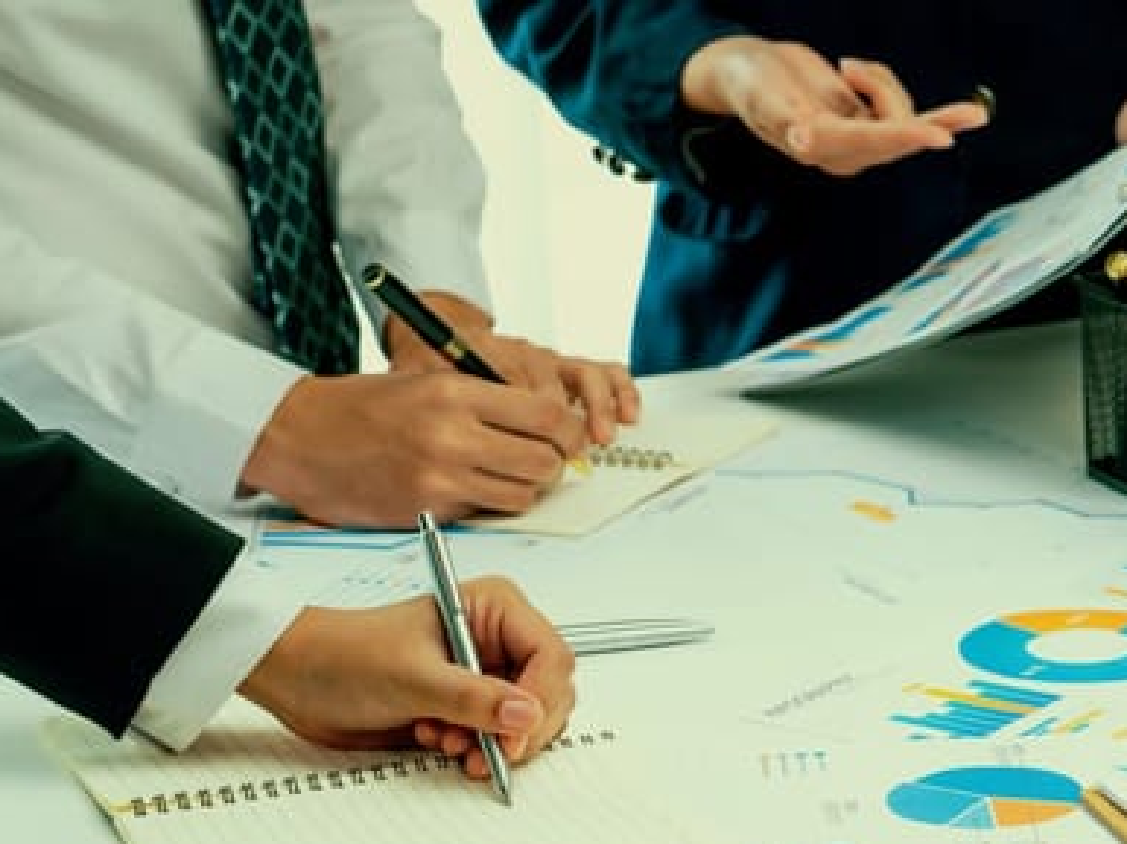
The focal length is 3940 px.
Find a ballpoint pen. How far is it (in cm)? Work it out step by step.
Location: (459, 643)
Endpoints: (424, 512), (506, 804)
Size in the image = √((506 - 424)² + (804 - 512)²) = 303 px
Real size ≈ 10.4 cm
Depth = focal length · real size / size in the image = 3940 · 10.4 / 303 = 135.2 cm
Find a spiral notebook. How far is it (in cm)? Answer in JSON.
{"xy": [372, 825], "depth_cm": 126.0}
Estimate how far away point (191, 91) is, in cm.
172.3
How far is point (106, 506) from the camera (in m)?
1.326
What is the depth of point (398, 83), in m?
1.872
